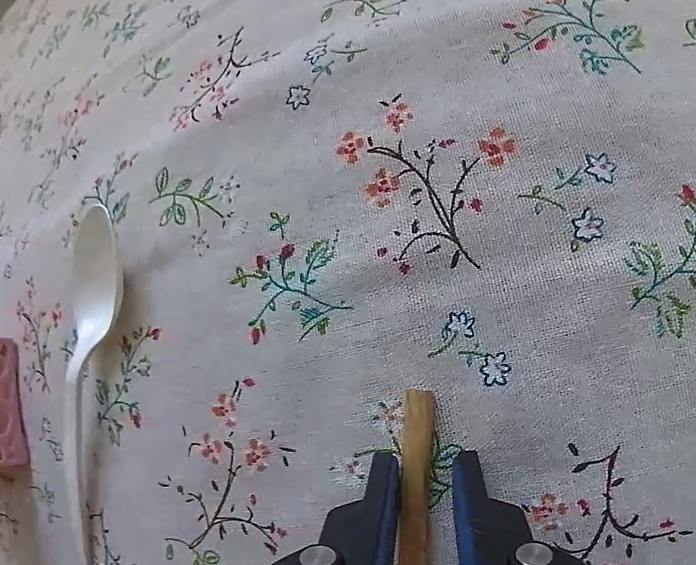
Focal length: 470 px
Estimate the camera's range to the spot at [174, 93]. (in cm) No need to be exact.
About 19 centimeters
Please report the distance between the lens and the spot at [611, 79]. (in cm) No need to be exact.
About 12 centimeters
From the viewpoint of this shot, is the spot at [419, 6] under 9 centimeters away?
No
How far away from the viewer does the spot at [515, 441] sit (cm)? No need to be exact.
About 11 centimeters
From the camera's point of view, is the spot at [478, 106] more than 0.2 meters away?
No
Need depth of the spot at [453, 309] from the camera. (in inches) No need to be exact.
About 5 inches
